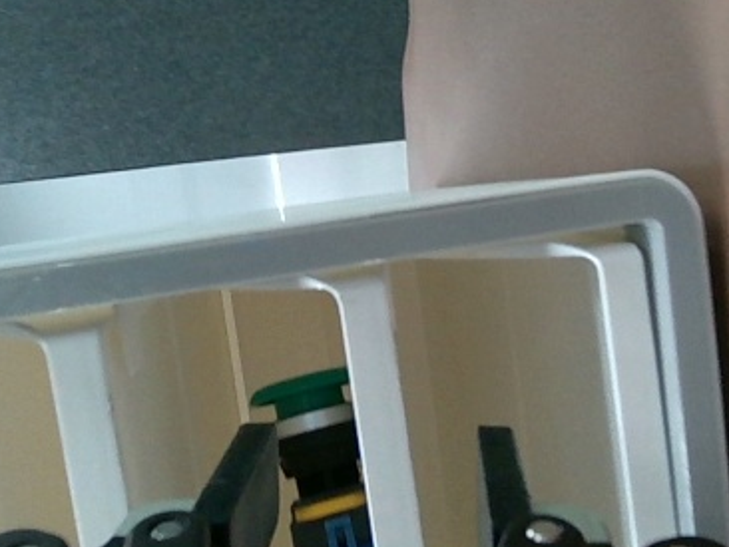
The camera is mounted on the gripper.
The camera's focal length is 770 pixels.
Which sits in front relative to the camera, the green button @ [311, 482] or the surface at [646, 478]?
the surface at [646, 478]
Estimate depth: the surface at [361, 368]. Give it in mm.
187 millimeters
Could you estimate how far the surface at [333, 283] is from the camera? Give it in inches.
7.0 inches
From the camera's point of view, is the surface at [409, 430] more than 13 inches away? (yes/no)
no
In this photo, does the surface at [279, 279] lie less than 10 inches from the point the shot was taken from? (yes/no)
yes
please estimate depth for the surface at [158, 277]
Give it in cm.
16.8 centimeters
